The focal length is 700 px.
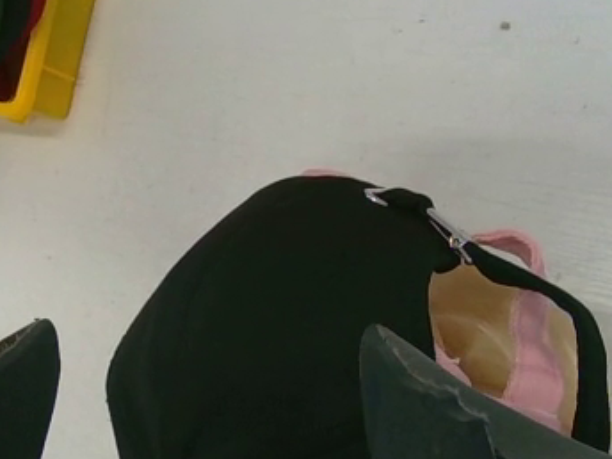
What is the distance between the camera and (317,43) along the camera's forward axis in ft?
1.688

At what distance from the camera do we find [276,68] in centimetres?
52.9

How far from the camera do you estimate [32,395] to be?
0.124m

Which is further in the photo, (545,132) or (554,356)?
(545,132)

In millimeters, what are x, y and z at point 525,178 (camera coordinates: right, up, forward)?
(127, 29, 423)

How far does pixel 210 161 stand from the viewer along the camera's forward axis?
545 mm

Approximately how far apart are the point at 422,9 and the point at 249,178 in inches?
6.55

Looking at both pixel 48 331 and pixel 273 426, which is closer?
pixel 48 331

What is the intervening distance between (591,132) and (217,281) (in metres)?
0.273

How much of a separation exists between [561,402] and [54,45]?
0.537 m

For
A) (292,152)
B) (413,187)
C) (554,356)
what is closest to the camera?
(554,356)

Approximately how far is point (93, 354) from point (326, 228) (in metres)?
0.398

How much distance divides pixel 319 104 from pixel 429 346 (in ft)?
1.061

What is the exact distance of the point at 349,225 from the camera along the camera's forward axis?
0.238 meters

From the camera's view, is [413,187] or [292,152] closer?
[413,187]

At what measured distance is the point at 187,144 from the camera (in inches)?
22.04

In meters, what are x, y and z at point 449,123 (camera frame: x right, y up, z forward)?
(0.089, 0.066, 0.452)

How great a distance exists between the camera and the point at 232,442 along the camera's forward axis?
206 millimetres

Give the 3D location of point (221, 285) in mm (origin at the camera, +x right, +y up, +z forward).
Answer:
(-28, -18, 223)

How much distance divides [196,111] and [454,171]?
22.3cm

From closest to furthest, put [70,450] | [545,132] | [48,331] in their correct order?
[48,331] < [545,132] < [70,450]

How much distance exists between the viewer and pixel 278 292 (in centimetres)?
21.7

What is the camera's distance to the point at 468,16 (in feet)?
1.507
